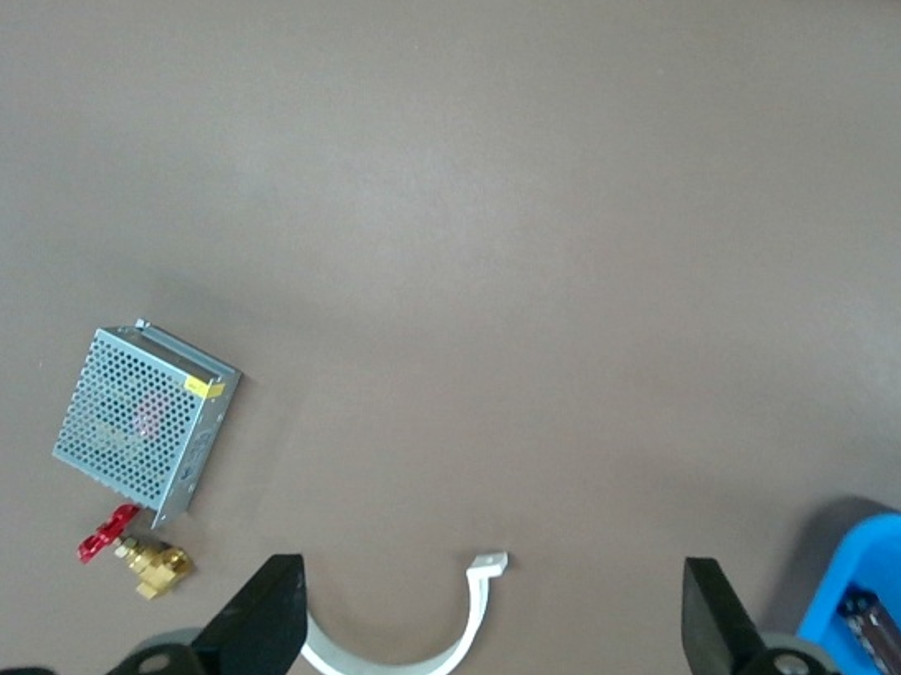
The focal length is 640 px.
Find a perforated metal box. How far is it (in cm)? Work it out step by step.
Location: (152, 396)
Edge pixels: (114, 490), (175, 336)
Size in pixels = √((175 − 114)² + (490 − 336)²) = 166 px
Physical size ≈ 12.4 cm
Distance from the camera = focal length × physical size / size in pixels = 640 × 12.4 / 166 = 47.8 cm
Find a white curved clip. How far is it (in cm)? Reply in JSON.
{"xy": [348, 669], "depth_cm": 49.7}
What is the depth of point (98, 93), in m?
0.497
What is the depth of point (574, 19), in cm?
44.8
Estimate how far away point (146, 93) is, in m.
0.492
